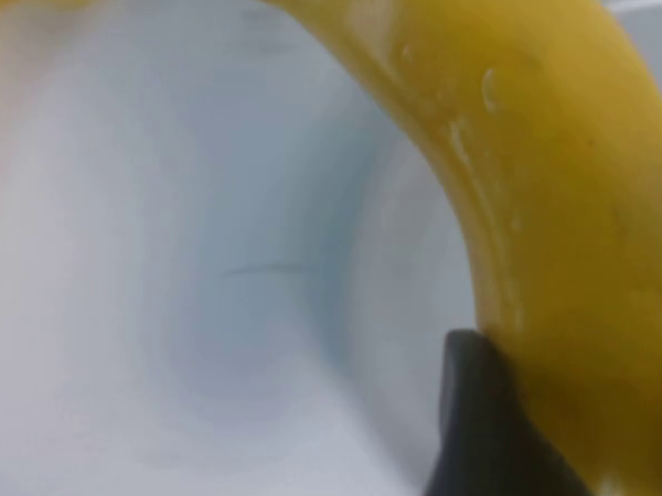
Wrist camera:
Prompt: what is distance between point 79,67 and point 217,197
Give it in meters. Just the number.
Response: 0.063

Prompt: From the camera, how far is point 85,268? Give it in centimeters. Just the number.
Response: 23.4

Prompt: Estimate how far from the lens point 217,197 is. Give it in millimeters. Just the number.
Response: 231

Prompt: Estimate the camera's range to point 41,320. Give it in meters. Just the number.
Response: 0.236

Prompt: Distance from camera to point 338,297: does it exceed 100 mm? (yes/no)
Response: yes

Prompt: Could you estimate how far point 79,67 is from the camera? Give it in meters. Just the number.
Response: 0.230

